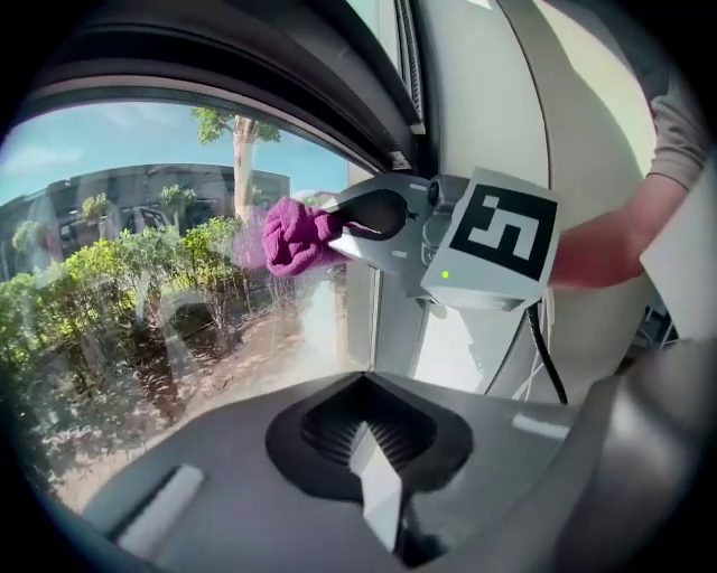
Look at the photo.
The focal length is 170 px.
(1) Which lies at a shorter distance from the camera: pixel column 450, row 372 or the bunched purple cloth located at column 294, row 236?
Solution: The bunched purple cloth located at column 294, row 236.
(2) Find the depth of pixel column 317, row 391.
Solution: 3.1in.
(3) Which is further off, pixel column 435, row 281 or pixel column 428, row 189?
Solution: Pixel column 428, row 189.
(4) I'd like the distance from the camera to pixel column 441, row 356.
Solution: 17.8in.
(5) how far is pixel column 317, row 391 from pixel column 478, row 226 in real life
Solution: 5.0in.
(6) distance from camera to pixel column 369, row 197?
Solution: 6.0in.
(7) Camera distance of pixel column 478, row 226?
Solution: 3.3in.
